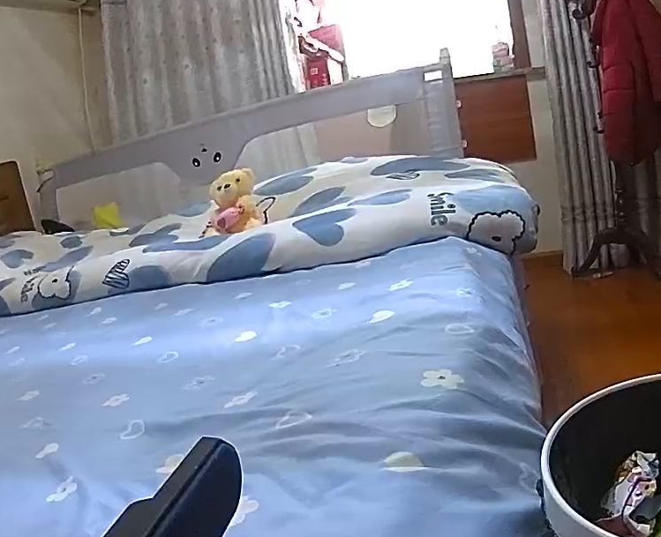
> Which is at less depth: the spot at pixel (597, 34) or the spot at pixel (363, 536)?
the spot at pixel (363, 536)
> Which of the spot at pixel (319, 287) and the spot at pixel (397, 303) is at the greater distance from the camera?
the spot at pixel (319, 287)
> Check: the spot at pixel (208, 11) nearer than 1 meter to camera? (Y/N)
N
